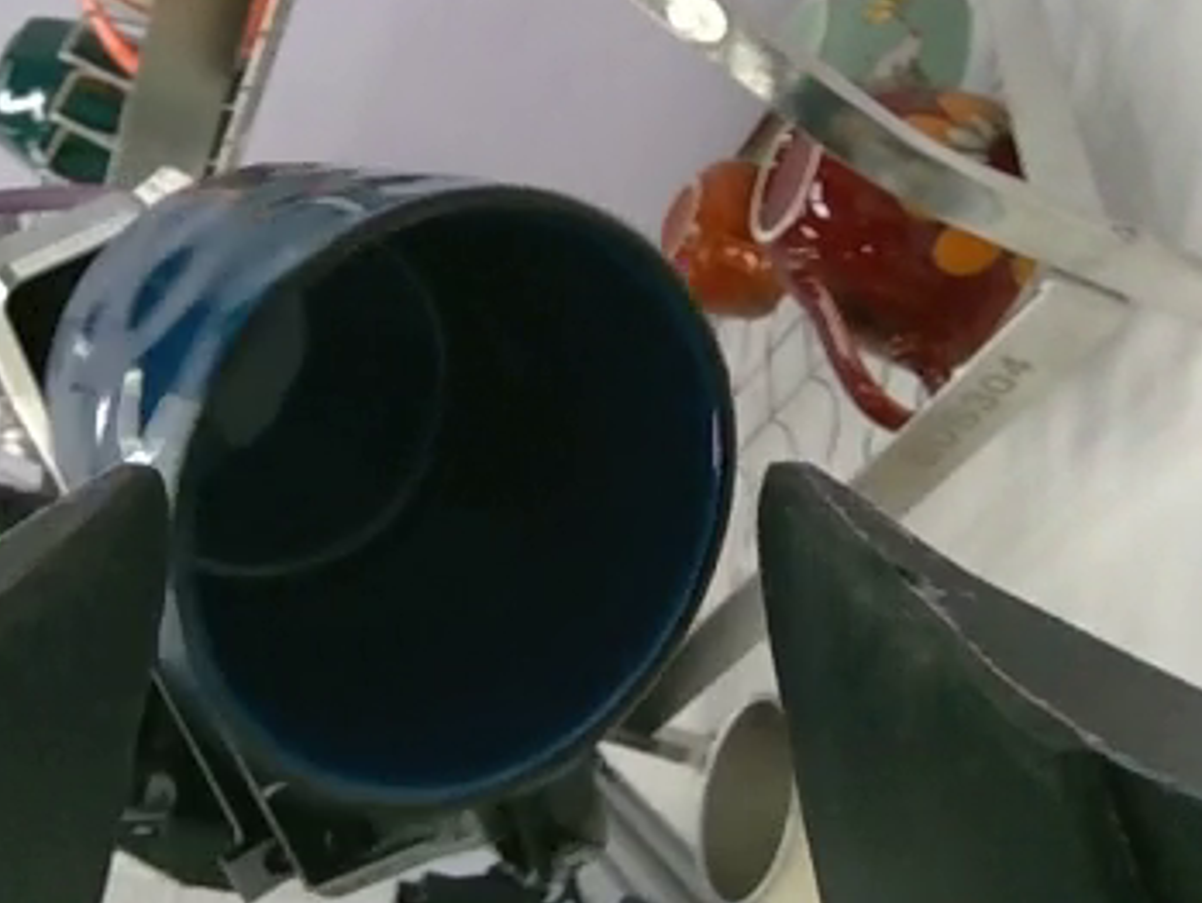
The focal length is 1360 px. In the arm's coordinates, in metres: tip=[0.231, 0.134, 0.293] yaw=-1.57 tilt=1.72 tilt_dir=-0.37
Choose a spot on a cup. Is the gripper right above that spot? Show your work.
Cup: pixel (432, 404)
Spot straight below the gripper: right of the image
Error right in the image ≈ -0.043 m
Error up in the image ≈ 0.087 m
Image right, in the arm's axes = (cos(yaw), sin(yaw)) = (cos(-1.57), sin(-1.57)) = (0.001, -1.000)
Image up, in the arm's axes = (-sin(yaw), cos(yaw)) = (1.000, 0.001)
Move = error right × image right + error up × image up = -0.043 × (0.001, -1.000) + 0.087 × (1.000, 0.001) = (0.087, 0.043) m
New position = tip + move = (0.231, 0.134) + (0.087, 0.043) = (0.318, 0.177) m
Distance to move = √(0.087² + 0.043²) = 0.097 m
Lined up (within 0.02 m)? 0.097 ≥ 0.02, so no
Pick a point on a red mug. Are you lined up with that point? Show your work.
Red mug: pixel (904, 287)
Spot straight below the gripper: right of the image
Error right in the image ≈ -0.063 m
Error up in the image ≈ 0.316 m
Image right, in the arm's axes = (cos(yaw), sin(yaw)) = (cos(-1.57), sin(-1.57)) = (0.001, -1.000)
Image up, in the arm's axes = (-sin(yaw), cos(yaw)) = (1.000, 0.001)
Move = error right × image right + error up × image up = -0.063 × (0.001, -1.000) + 0.316 × (1.000, 0.001) = (0.316, 0.063) m
New position = tip + move = (0.231, 0.134) + (0.316, 0.063) = (0.547, 0.197) m
Distance to move = √(0.316² + 0.063²) = 0.322 m
Lined up (within 0.02 m)? 0.322 ≥ 0.02, so no
